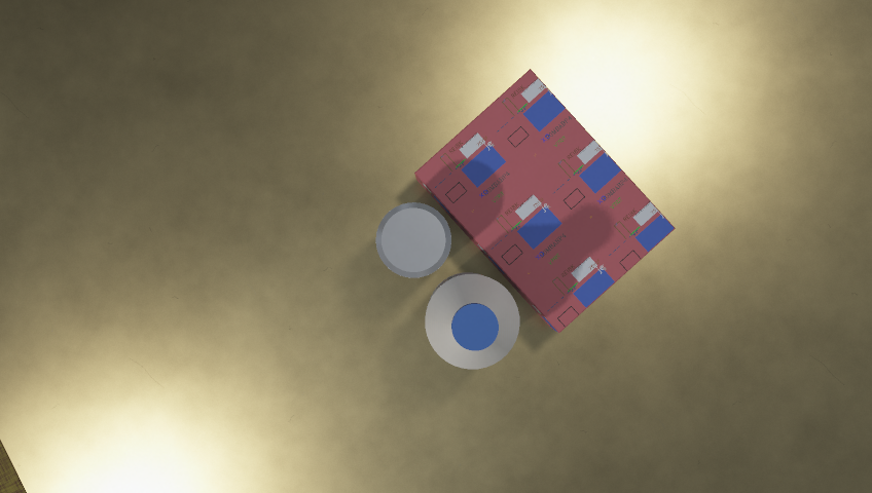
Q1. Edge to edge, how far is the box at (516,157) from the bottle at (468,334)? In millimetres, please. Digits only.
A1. 9

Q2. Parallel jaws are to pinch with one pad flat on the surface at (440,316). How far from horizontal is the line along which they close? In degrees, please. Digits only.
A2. 27

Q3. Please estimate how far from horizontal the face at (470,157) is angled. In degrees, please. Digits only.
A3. 0

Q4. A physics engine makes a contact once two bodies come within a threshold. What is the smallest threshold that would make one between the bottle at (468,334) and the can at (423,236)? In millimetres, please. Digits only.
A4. 11

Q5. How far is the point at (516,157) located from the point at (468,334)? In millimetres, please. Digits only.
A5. 184

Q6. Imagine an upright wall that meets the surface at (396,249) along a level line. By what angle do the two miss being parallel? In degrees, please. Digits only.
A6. 90

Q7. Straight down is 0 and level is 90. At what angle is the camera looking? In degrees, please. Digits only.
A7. 1

